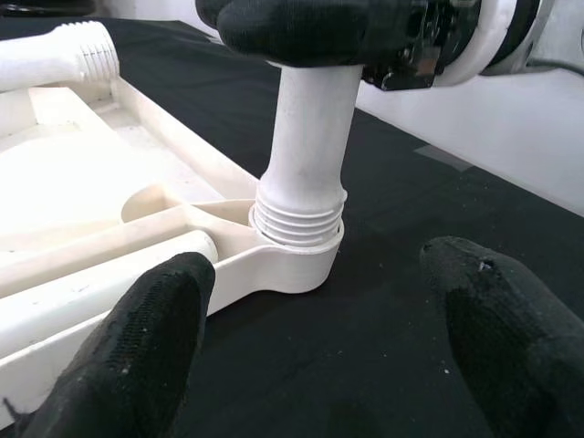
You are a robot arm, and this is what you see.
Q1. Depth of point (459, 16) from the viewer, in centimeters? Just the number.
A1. 14.7

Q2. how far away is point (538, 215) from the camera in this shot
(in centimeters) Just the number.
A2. 34.0

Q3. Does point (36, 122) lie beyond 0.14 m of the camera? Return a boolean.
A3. true

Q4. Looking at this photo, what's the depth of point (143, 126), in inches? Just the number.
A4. 14.5

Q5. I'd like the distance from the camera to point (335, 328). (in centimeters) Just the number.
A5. 20.8

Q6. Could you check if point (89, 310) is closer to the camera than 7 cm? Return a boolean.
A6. false

